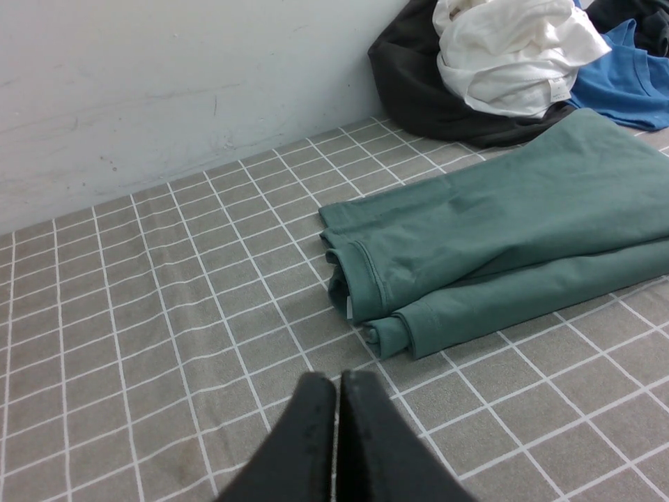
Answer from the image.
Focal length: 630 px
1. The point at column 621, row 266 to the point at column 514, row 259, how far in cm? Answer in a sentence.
It's about 8.1 centimetres.
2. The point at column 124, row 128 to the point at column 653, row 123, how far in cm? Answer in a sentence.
It's about 60.9 centimetres.
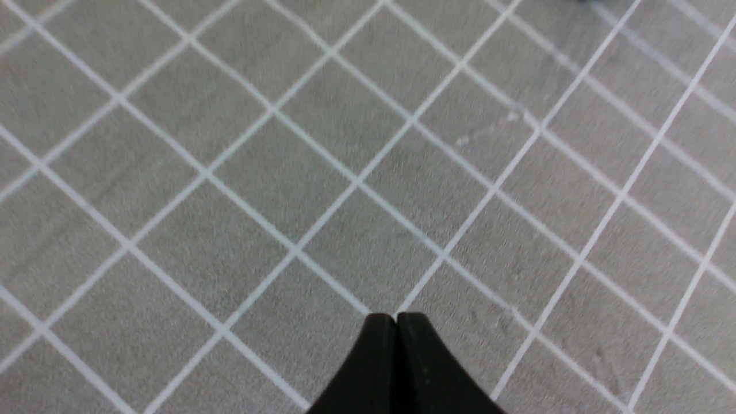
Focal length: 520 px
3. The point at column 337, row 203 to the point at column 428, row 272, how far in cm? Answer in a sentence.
It's about 4.7 centimetres.
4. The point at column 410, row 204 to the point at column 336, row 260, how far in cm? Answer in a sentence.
It's about 4.1 centimetres.
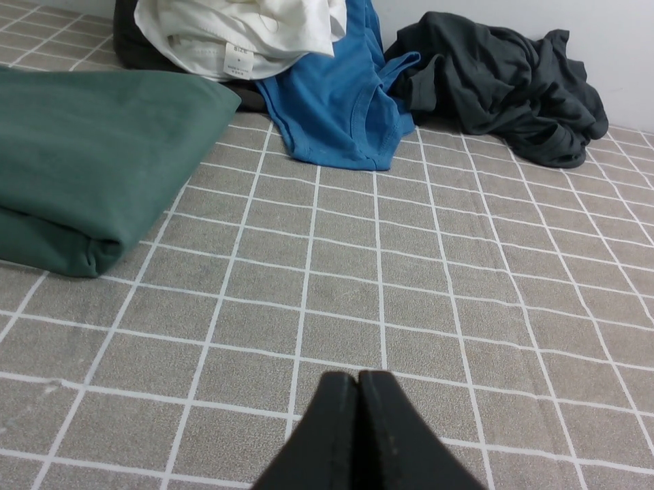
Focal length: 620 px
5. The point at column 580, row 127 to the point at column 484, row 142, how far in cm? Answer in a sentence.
It's about 9.6 centimetres.
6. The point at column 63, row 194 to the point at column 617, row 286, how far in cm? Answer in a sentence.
It's about 37.9 centimetres.
